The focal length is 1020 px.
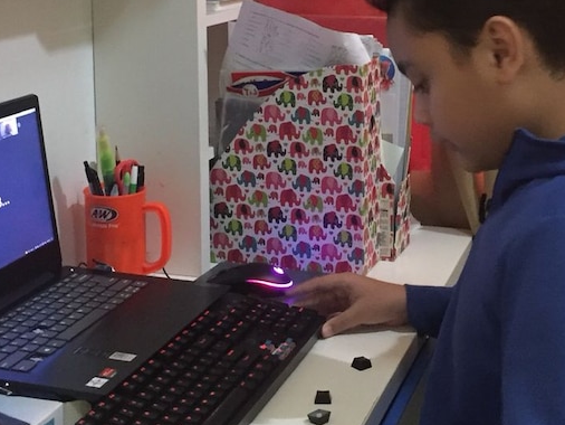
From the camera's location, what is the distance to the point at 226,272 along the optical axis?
54.1 inches

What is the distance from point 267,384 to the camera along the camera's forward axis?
41.1 inches

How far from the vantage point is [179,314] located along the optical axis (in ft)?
4.01

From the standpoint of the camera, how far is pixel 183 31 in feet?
4.78

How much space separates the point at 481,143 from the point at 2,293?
61 cm

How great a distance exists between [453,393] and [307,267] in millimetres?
532

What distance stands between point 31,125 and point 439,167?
800 mm

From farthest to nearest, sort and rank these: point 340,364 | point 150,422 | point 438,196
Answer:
1. point 438,196
2. point 340,364
3. point 150,422

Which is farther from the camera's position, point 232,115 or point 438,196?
point 438,196

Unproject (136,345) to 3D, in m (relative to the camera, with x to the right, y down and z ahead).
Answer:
(-0.16, 0.15, 1.13)

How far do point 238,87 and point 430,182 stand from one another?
503 mm

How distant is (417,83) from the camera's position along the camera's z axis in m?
1.02

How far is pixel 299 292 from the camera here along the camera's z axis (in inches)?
52.7

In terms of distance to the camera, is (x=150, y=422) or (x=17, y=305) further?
(x=17, y=305)

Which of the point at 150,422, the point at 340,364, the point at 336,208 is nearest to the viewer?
the point at 150,422

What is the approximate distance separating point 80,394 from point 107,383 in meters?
0.03

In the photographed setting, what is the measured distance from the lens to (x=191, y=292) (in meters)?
1.31

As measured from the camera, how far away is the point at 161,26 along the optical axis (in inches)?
58.0

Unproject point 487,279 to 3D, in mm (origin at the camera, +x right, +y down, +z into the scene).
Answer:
(189, 61, 929)

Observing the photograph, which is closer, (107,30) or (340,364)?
(340,364)

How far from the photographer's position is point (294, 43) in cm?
150

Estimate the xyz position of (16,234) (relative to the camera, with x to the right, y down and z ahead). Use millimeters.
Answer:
(-331, 27, 1280)

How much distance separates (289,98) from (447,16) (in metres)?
0.50
